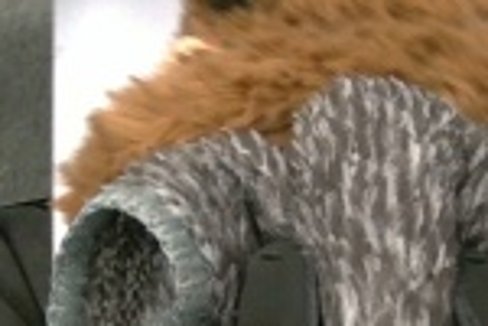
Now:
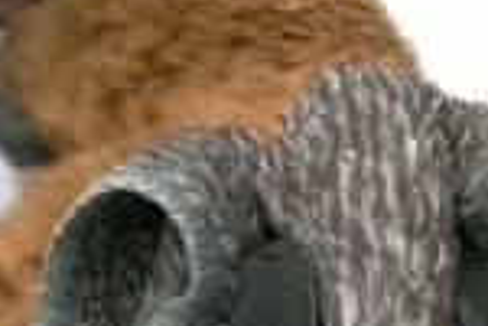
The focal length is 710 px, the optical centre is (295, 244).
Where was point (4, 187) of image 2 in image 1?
out of view
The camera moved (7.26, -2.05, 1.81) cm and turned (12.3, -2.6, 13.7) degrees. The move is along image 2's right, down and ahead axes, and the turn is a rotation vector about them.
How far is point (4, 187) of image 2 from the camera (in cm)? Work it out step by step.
Same point in image 1: out of view, so can't triangulate
Depth by eye ≈ 36.3 cm
